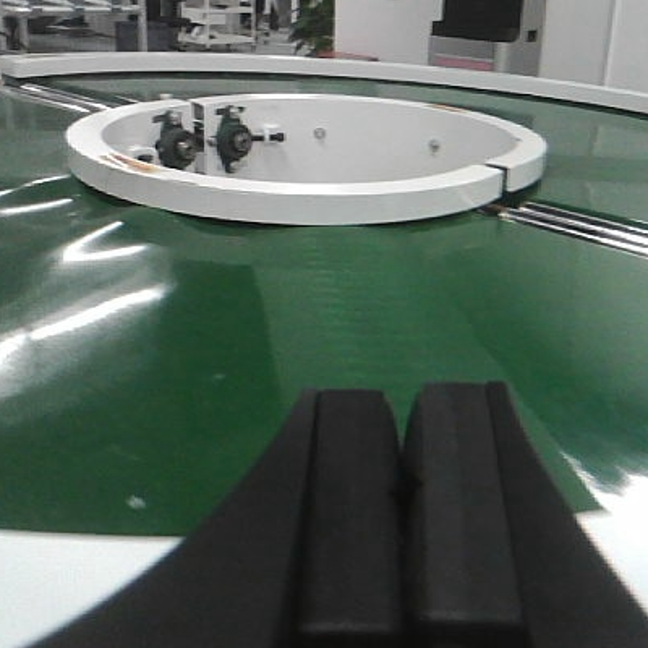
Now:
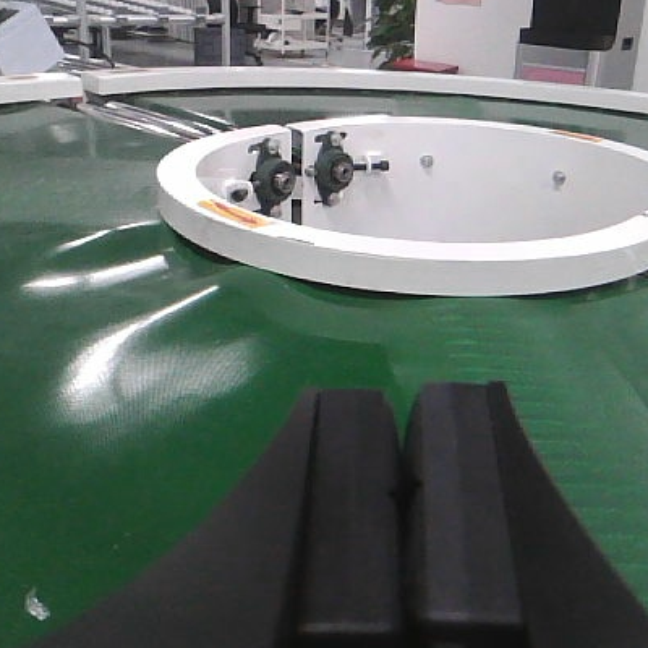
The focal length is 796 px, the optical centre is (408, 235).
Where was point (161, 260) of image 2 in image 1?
[67, 203]
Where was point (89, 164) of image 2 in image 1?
[7, 134]
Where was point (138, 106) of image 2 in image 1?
[54, 87]
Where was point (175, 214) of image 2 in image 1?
[80, 166]
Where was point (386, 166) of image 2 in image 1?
[282, 137]
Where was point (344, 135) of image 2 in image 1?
[242, 109]
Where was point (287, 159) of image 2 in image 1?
[189, 129]
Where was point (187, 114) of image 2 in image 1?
[100, 94]
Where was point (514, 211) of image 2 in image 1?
[397, 176]
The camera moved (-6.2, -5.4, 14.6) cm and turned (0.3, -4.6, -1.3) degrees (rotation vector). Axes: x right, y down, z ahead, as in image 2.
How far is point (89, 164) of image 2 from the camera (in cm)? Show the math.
Same point in image 1: (7, 134)
Lens distortion: small
Without the rotation = (7, 134) rotated by (-0.3, 4.6, 1.3) degrees = (87, 134)
Parallax in y = 134 − 164 = -30 px
Pixels from centre = 134 − 235 = -101 px
Depth = (focal length × move down − pixels from centre × move ahead) ÷ parallax = (796 × (-5.4) − (-101) × 14.6) ÷ (-30) = (-4298.4 − (-1474.6)) ÷ (-30) = -2823.8 ÷ (-30) = 94.1 cm
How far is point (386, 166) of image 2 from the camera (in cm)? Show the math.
Same point in image 1: (282, 137)
Lens distortion: small
Without the rotation = (282, 137) rotated by (-0.3, 4.6, 1.3) degrees = (349, 140)
Parallax in x = 349 − 386 = -37 px
Pixels from centre = 349 − 408 = -59 px
Depth = (focal length × move right − pixels from centre × move ahead) ÷ parallax = (796 × (-6.2) − (-59) × 14.6) ÷ (-37) = (-4935.2 − (-861.4)) ÷ (-37) = -4073.8 ÷ (-37) = 110.1 cm
